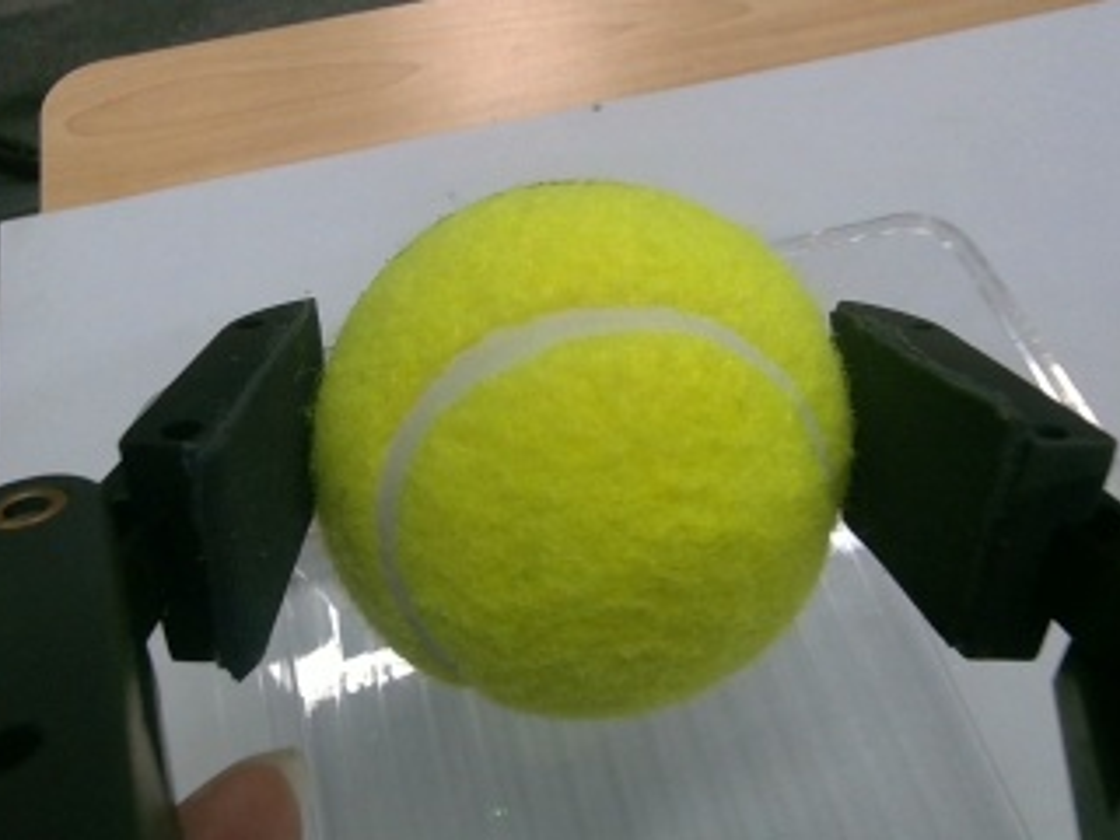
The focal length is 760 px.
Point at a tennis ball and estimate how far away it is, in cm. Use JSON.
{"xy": [582, 411], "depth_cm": 7.9}
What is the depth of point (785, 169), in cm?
25.2
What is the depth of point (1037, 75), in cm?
27.3
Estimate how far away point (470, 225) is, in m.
0.091
